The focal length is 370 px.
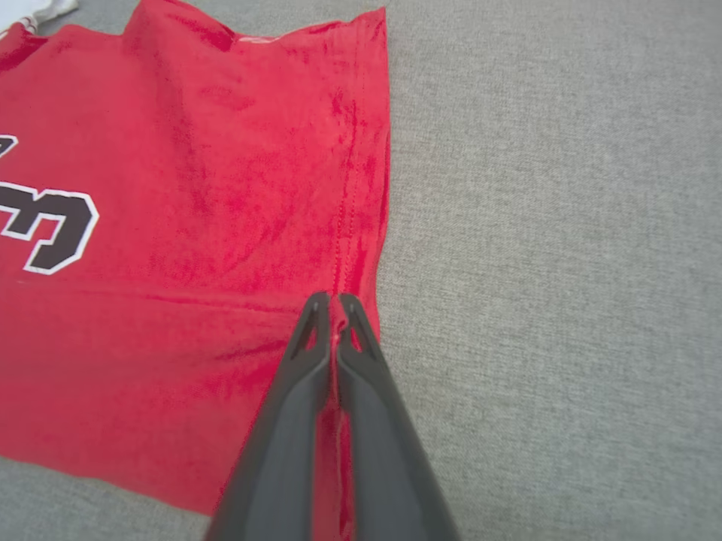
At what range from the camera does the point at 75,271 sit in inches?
6.17

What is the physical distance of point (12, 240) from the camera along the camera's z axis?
16.6 centimetres

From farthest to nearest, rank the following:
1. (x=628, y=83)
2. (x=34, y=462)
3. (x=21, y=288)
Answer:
(x=628, y=83), (x=21, y=288), (x=34, y=462)

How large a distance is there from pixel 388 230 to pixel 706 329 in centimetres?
13.1

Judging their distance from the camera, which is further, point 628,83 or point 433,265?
point 628,83

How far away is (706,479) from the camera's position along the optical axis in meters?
0.14

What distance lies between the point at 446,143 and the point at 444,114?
19mm

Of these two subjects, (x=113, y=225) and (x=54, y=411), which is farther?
(x=113, y=225)

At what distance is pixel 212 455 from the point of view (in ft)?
0.43

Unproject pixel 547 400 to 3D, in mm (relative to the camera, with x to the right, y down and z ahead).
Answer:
(69, 49, 144)

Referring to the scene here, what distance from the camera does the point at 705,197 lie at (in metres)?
0.18

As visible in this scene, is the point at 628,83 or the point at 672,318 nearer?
the point at 672,318

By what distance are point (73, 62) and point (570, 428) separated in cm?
32.8

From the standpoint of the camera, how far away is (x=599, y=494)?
5.29 inches

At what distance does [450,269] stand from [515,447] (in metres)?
0.07

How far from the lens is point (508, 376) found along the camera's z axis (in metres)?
0.15

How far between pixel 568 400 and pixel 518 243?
0.213 feet

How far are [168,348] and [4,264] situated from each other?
107mm

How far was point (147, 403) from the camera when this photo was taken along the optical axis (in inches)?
5.37

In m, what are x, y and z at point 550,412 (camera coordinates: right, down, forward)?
(0.069, 0.053, 0.143)

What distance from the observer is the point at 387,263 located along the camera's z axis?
0.535ft

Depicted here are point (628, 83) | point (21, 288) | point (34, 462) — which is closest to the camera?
point (34, 462)

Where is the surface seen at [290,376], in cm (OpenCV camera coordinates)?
(-1.4, 2.2, 7.4)
